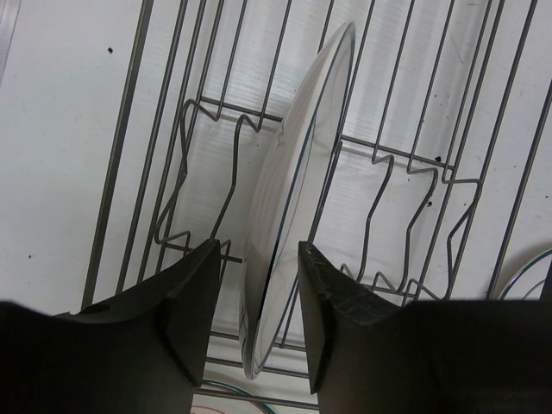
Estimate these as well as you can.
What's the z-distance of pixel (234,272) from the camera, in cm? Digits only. 28.0
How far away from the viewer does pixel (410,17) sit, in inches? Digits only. 10.8
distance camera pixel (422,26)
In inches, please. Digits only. 10.9
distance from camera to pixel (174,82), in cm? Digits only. 25.8
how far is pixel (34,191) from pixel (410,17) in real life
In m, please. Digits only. 0.328
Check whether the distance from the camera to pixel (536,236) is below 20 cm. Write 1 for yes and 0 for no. 0
